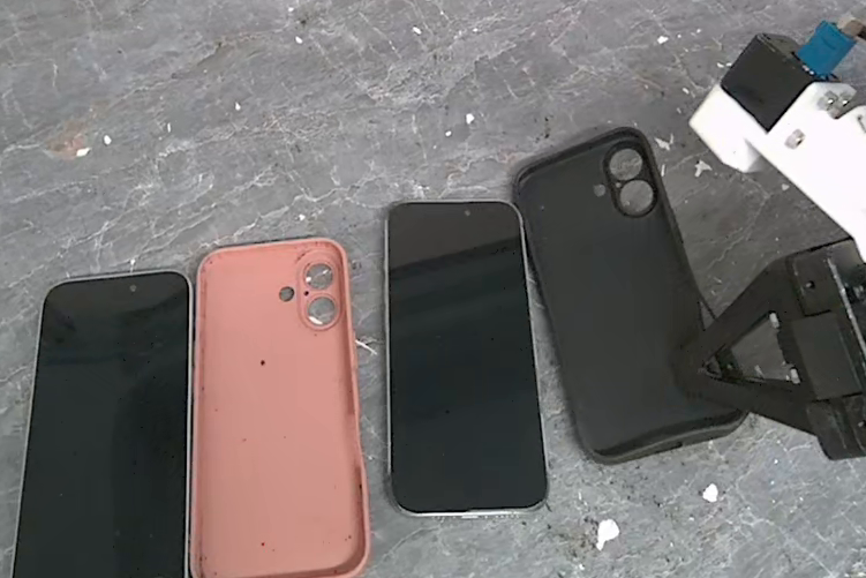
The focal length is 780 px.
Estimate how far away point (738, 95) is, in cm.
31.3
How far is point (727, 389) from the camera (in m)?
0.33
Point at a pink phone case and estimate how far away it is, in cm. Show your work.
Pixel: (281, 500)
Edge pixels: (194, 417), (359, 417)
Apparent size = 359 - 194 = 165 px
Physical size ~ 7.6 cm
Depth = focal length * physical size / apparent size = 780 * 7.6 / 165 = 35.9 cm
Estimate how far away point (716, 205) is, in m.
0.42
